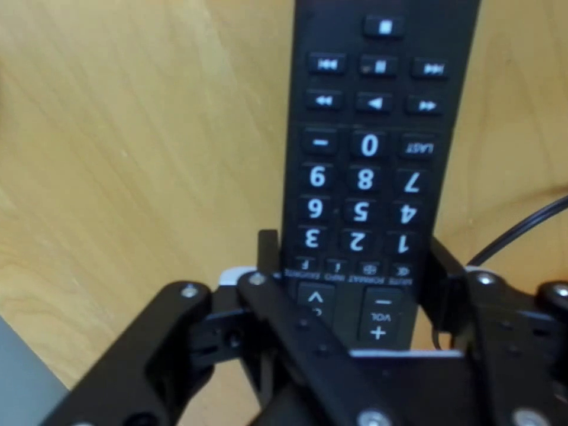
Q: Tell me if point (218, 35) is beyond 100 mm from the camera.
A: yes
Q: point (336, 131) further from lens than point (546, 188)
A: no
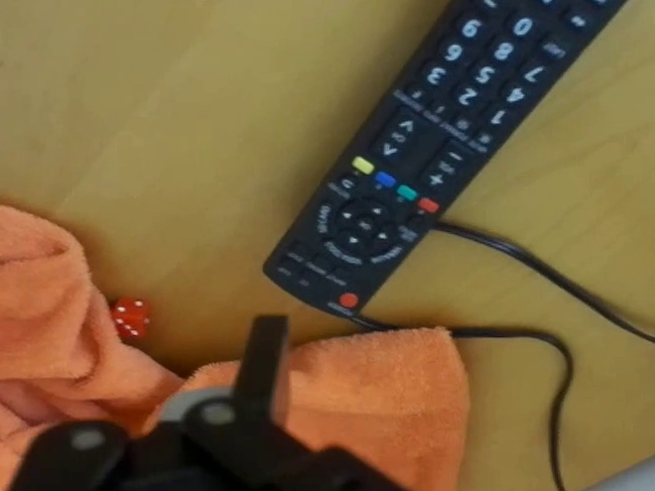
Q: Tell me if the red dice near (132, 318) is beyond 800 mm from the camera.
A: no
Q: point (474, 149) further from lens than point (118, 243)
A: no
